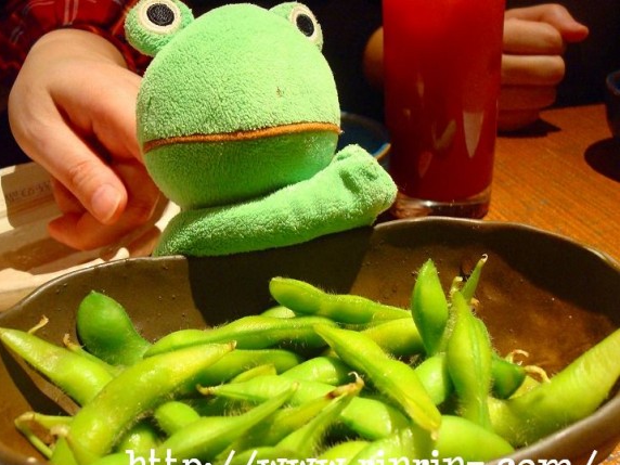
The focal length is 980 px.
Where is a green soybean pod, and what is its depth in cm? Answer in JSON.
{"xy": [351, 416], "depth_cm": 25.1}
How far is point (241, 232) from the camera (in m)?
0.301
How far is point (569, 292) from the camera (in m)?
0.295
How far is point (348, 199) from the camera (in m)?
0.302
